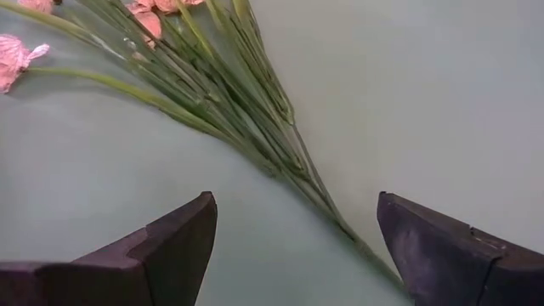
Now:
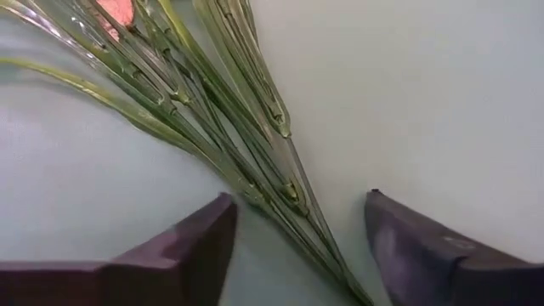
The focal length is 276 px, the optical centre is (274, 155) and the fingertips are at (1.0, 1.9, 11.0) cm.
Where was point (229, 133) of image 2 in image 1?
[248, 122]
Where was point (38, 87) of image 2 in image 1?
[91, 92]
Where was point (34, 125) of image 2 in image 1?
[85, 122]
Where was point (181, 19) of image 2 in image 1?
[205, 36]
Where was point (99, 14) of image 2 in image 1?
[141, 32]
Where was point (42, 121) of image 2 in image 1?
[93, 118]
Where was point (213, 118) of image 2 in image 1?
[235, 112]
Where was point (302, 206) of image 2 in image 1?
[305, 173]
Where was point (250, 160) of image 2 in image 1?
[264, 142]
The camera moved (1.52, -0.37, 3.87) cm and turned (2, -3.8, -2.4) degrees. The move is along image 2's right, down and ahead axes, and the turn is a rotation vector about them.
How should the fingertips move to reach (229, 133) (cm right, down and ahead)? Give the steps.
Same point in image 1: (248, 122)
Lens distortion: small
With the camera's turn undone = (248, 122) rotated by (-2, 3.8, 2.4) degrees = (268, 131)
Shift in x = 268 − 229 = 39 px
Pixels from centre = 268 − 274 = -6 px
Depth = (focal length × move right − pixels from centre × move ahead) ÷ shift = (276 × 1.52 − (-6) × 3.87) ÷ 39 = (419.52 − (-23.22)) ÷ 39 = 442.74 ÷ 39 = 11.4 cm
Right of the camera = (x − centre x) × depth ÷ focal length = (229 − 274) × 11.4 ÷ 276 = -1.9 cm
Down from the camera = (y − centre y) × depth ÷ focal length = (133 − 155) × 11.4 ÷ 276 = -0.9 cm
Offset = (right, down, depth) − fingertips = (-1.9, -0.9, 11.4) − (1.0, 1.9, 11.0) = (-2.9, -2.8, 0.4) cm
Between the fingers? no
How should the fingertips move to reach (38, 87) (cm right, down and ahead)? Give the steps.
Same point in image 1: (91, 92)
Lens distortion: small
With the camera's turn undone = (91, 92) rotated by (-2, 3.8, 2.4) degrees = (120, 97)
Shift in x = 120 − 38 = 82 px
Pixels from centre = 120 − 274 = -154 px
Depth = (focal length × move right − pixels from centre × move ahead) ÷ shift = (276 × 1.52 − (-154) × 3.87) ÷ 82 = (419.52 − (-595.98)) ÷ 82 = 1015.5 ÷ 82 = 12.4 cm
Right of the camera = (x − centre x) × depth ÷ focal length = (38 − 274) × 12.4 ÷ 276 = -10.6 cm
Down from the camera = (y − centre y) × depth ÷ focal length = (87 − 155) × 12.4 ÷ 276 = -3.1 cm
Offset = (right, down, depth) − fingertips = (-10.6, -3.1, 12.4) − (1.0, 1.9, 11.0) = (-11.6, -5.0, 1.4) cm
Between the fingers? no
